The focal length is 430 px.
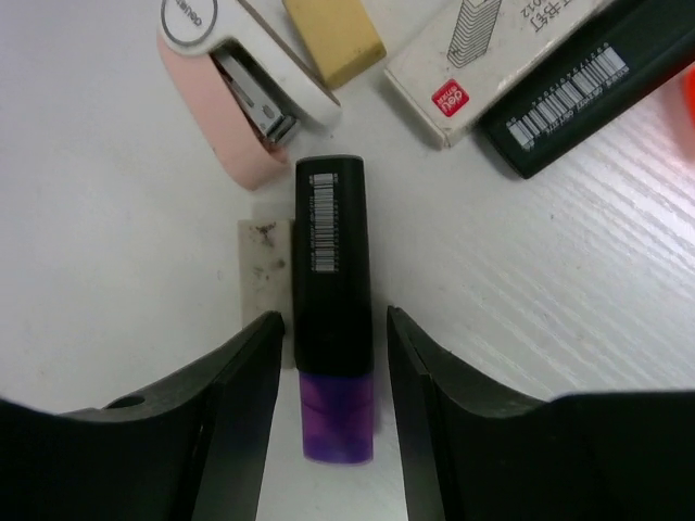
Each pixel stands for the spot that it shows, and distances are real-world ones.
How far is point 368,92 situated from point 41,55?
146 millimetres

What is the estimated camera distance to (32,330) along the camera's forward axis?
199 mm

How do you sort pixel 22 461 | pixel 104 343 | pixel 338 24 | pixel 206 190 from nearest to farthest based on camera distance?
pixel 22 461, pixel 338 24, pixel 206 190, pixel 104 343

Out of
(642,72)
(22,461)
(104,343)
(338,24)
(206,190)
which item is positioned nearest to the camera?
(22,461)

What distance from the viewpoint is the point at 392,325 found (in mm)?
129

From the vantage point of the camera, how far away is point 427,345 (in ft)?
0.35

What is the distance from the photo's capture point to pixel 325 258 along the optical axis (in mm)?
139

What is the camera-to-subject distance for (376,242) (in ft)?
0.49

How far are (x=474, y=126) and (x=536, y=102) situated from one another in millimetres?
19

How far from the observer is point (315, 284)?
141 mm

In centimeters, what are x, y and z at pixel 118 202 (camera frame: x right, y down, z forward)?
(-9.7, -2.6, 17.8)

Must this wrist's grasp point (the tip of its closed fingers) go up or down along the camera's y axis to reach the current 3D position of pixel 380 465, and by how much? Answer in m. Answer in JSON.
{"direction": "down", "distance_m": 0.055}

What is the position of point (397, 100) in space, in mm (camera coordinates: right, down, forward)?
(16, -55, 143)

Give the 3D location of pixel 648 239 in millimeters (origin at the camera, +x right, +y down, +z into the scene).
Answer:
(90, -7, 127)

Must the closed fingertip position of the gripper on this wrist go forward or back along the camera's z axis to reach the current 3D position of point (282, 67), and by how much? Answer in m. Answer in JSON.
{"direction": "back", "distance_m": 0.023}

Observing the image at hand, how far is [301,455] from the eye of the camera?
0.17m

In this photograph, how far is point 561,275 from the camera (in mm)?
135

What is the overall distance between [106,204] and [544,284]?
0.17 m

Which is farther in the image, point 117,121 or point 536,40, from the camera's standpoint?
point 117,121

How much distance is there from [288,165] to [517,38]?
8.1 centimetres

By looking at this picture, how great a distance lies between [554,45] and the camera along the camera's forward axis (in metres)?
0.12

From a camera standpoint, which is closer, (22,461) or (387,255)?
(22,461)

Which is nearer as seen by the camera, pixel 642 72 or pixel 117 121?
pixel 642 72

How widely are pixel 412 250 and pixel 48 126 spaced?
16.6 centimetres

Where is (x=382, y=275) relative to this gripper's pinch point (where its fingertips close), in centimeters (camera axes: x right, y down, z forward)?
(1.7, -1.5, 0.1)

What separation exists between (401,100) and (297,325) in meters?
0.08

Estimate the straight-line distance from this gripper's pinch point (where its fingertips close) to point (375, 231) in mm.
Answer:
33
